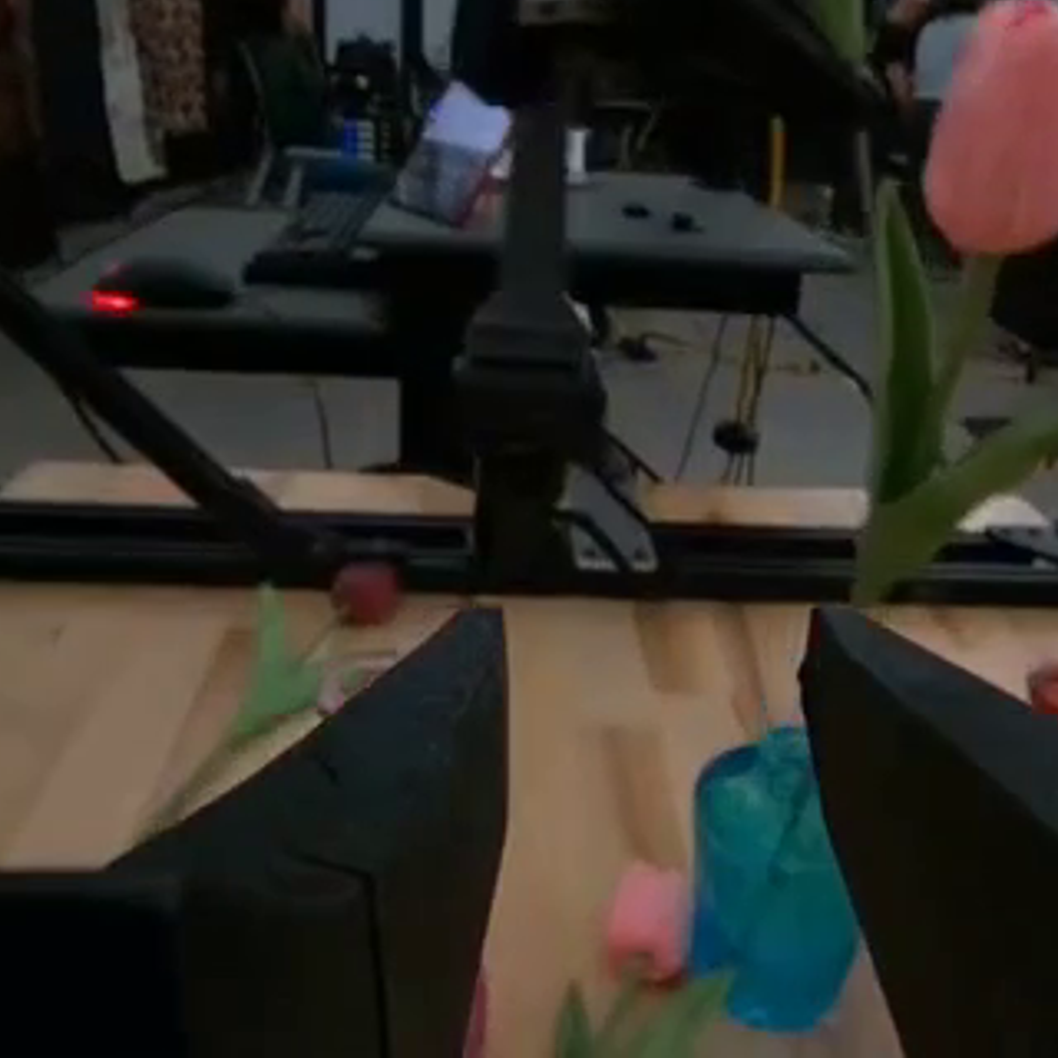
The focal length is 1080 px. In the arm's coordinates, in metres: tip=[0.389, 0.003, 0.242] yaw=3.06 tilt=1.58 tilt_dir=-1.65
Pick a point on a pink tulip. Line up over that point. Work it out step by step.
Pink tulip: at (1013, 120)
Where the gripper would land: below the image
Gap right in the image ≈ 0.068 m
Gap up in the image ≈ 0.107 m
Image right, in the arm's axes = (cos(yaw), sin(yaw)) = (cos(3.06), sin(3.06)) = (-0.997, 0.082)
Image up, in the arm's axes = (-sin(yaw), cos(yaw)) = (-0.082, -0.997)
Move = gap right × image right + gap up × image up = 0.068 × (-0.997, 0.082) + 0.107 × (-0.082, -0.997) = (-0.077, -0.101) m
Target = tip + move = (0.389, 0.003) + (-0.077, -0.101) = (0.312, -0.098) m
Length of the move = √((-0.077)² + (-0.101)²) = 0.127 m
Lined up before moving (within 0.02 m)? 0.127 ≥ 0.02, so no
